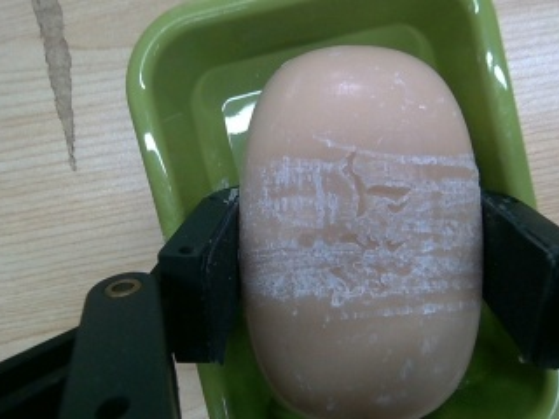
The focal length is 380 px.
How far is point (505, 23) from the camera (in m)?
0.127
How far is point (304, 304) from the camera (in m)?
0.073
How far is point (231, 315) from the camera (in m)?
0.080
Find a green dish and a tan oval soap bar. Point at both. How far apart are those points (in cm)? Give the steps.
Green dish: pixel (212, 48), depth ≈ 10.2 cm
Tan oval soap bar: pixel (362, 213), depth ≈ 7.1 cm
Gap in the image plane ≈ 5.8 cm
Depth gap = 10.2 − 7.1 = 3.1 cm
Distance = √(gap in the image plane² + depth gap²) = √(5.8² + 3.1²) = 6.6 cm
